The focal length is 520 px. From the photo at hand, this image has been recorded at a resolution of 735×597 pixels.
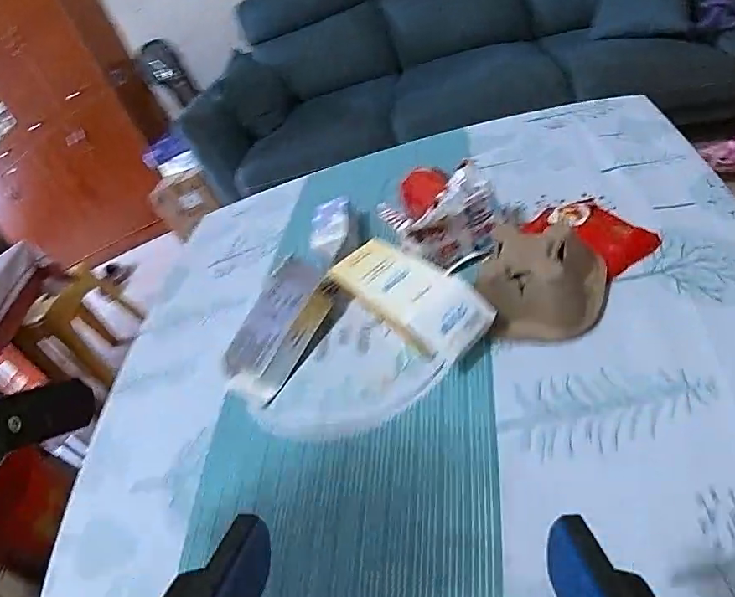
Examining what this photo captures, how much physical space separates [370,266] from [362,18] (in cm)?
189.5

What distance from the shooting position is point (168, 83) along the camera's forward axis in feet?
7.825

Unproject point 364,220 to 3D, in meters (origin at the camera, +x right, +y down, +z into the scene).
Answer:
(-0.004, -0.083, 0.543)

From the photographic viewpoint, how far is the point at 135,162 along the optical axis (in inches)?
94.91

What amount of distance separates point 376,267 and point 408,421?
0.129 metres

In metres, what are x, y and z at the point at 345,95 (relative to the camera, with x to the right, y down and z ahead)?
(-0.095, -0.806, 1.918)

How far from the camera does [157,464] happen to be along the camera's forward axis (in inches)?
15.53

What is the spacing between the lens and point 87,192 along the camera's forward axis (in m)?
2.548

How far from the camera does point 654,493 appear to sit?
0.225 m

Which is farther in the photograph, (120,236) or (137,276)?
(120,236)

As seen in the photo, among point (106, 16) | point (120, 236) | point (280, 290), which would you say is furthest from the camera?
point (120, 236)

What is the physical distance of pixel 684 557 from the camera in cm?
19.3

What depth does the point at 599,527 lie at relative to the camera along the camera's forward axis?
225 millimetres

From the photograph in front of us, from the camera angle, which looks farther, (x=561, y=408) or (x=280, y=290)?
(x=280, y=290)

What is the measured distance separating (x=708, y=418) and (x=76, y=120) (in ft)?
9.240

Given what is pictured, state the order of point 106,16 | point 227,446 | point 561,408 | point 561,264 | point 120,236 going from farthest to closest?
point 120,236, point 106,16, point 227,446, point 561,264, point 561,408

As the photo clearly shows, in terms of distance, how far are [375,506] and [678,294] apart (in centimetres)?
25.4

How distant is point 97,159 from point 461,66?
188.1 cm

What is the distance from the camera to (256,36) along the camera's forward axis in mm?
2007

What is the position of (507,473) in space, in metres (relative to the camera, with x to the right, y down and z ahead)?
(0.079, 0.098, 0.271)

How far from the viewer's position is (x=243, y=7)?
1951 mm

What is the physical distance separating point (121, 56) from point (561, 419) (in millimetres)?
2728

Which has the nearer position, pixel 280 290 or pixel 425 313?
pixel 425 313
